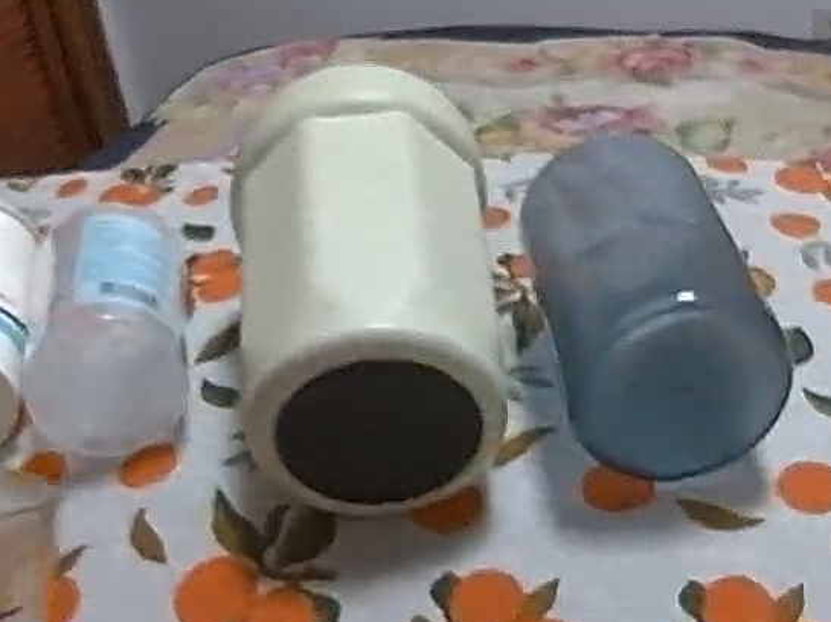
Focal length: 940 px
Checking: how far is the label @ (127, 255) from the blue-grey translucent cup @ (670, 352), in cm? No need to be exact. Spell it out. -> eighteen centimetres
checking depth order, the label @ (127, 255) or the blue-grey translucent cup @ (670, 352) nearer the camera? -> the blue-grey translucent cup
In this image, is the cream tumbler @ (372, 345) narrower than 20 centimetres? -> yes
